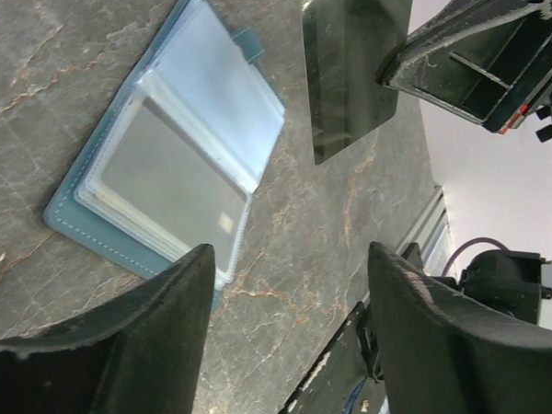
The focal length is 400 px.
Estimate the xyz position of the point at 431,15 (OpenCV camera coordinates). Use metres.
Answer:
(0.236, -0.291, 0.587)

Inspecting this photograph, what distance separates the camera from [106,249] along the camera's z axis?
176 millimetres

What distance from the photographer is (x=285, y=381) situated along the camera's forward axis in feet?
0.92

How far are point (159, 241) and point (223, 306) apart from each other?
0.07m

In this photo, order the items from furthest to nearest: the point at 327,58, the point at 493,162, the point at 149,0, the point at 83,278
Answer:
the point at 493,162, the point at 149,0, the point at 83,278, the point at 327,58

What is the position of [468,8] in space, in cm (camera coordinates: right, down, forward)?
(9.2, -9.5, 18.4)

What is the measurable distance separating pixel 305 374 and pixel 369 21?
250 millimetres

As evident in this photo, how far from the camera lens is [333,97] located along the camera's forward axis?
0.17 meters

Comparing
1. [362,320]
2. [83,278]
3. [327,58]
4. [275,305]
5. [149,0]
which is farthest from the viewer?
[362,320]

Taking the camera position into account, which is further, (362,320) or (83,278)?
(362,320)

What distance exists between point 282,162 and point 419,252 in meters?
0.30

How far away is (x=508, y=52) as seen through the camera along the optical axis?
0.21m

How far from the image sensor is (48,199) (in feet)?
0.53

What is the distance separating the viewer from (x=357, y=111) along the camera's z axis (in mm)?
183

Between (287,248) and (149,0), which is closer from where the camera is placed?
(149,0)

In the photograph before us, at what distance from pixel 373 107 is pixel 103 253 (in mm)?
140

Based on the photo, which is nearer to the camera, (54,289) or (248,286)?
(54,289)

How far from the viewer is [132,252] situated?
0.18 m

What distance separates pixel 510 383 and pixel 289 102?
27.9 cm

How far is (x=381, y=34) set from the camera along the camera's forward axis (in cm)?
15.7

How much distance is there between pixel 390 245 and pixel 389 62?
1.052 ft

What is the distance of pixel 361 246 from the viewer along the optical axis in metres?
0.40

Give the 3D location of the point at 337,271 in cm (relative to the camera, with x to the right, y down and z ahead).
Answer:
(5.5, 5.8, 35.3)
